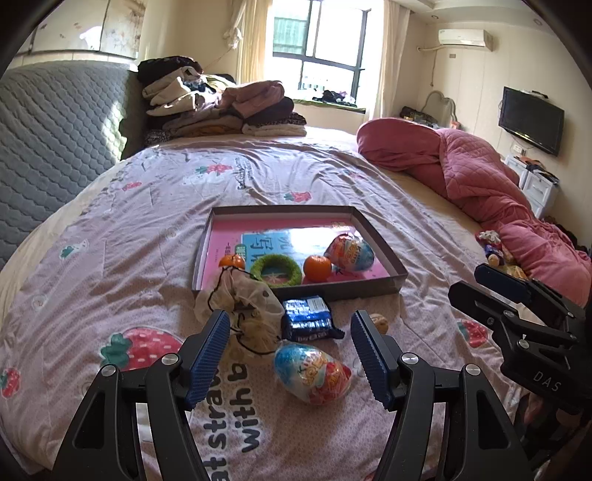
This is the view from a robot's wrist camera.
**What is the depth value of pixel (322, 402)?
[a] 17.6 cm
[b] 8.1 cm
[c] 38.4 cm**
[a]

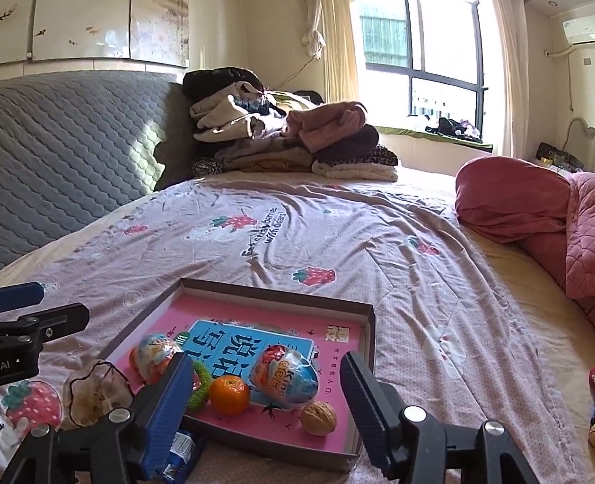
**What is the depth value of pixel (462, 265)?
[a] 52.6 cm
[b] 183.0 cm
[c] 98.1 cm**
[a]

